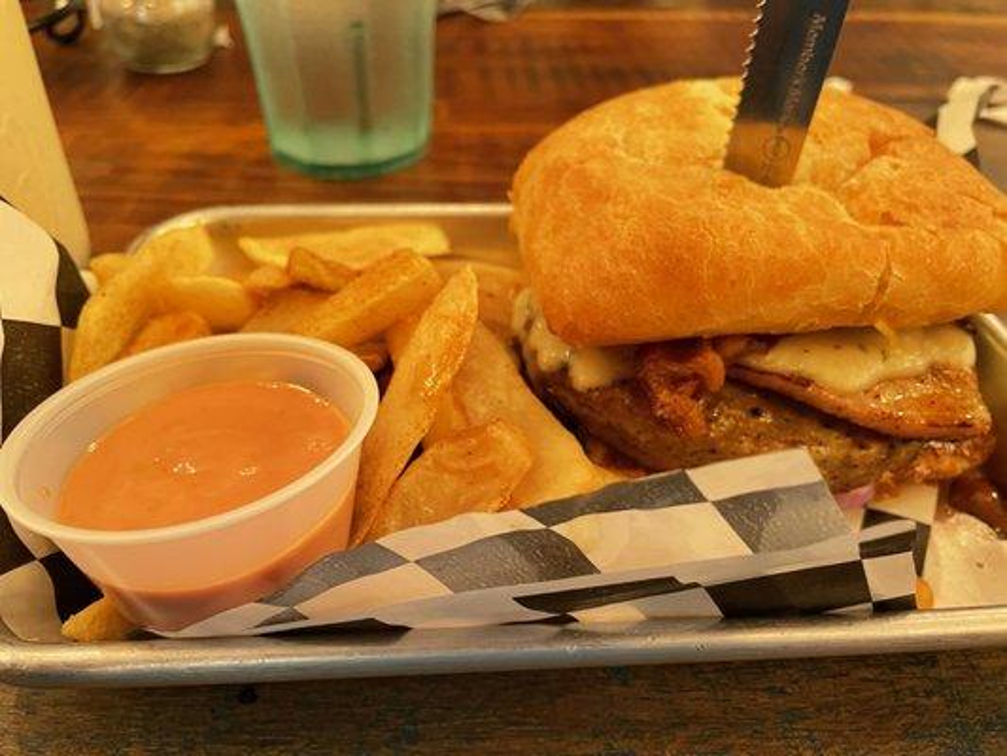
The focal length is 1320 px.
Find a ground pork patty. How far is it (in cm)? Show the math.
Position in the image: (756, 435)
Edges: (537, 390), (979, 462)
Size in the image = sqrt((979 - 537)**2 + (462 - 390)**2) = 448 px
Real size ~ 11.0 cm
Distance = focal length * real size / size in the image = 1320 * 11.0 / 448 = 32.4 cm
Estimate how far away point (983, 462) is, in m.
0.343
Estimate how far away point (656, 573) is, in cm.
26.6
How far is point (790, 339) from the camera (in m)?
0.324
